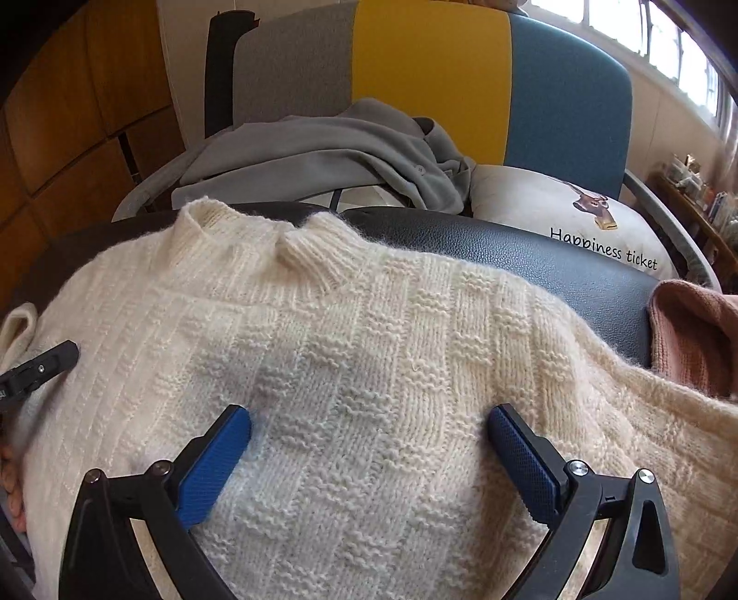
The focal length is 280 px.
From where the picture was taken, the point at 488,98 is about 0.43m away.
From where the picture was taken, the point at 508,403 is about 0.11m away.
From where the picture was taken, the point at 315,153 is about 0.42m away.
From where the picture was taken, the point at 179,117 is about 0.82m away.
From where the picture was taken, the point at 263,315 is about 0.14m away.
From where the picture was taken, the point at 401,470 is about 0.10m away.
